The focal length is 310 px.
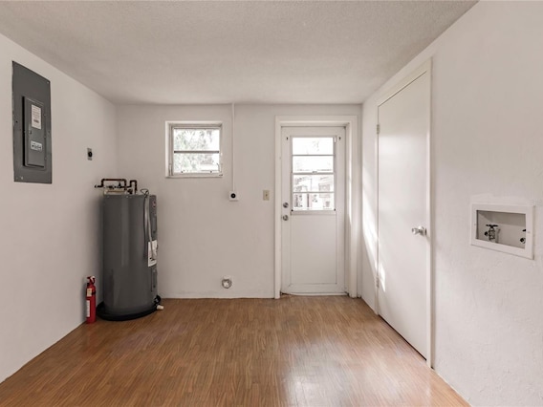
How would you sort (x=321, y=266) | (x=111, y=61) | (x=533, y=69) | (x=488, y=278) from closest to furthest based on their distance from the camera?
1. (x=533, y=69)
2. (x=488, y=278)
3. (x=111, y=61)
4. (x=321, y=266)

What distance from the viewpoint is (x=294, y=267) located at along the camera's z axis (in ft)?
12.7

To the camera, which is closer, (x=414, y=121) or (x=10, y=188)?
(x=10, y=188)

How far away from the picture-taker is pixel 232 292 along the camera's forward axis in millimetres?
3706

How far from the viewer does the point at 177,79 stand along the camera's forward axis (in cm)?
282

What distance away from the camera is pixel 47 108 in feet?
7.86

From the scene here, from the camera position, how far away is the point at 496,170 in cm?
168

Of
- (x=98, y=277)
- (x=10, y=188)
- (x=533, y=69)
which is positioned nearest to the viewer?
(x=533, y=69)

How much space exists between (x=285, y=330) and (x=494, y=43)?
8.31 feet

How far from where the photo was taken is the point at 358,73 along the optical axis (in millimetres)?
2759

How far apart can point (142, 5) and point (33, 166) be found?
4.80ft

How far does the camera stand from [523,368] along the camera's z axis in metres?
1.52

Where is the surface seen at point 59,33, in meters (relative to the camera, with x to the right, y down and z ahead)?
(-1.41, -1.13, 2.00)

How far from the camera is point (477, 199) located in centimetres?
181

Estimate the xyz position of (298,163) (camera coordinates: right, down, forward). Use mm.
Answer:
(334, -493, 3870)

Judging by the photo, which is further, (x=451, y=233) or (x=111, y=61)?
(x=111, y=61)

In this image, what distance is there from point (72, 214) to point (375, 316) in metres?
3.08

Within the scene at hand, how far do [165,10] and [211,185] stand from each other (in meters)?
2.12

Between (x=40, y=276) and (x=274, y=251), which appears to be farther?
(x=274, y=251)

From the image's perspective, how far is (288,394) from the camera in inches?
75.4

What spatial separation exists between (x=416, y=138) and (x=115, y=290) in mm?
3069

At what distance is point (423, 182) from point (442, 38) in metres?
0.97

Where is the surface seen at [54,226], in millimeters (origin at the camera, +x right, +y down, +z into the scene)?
(-1807, 195, 2509)
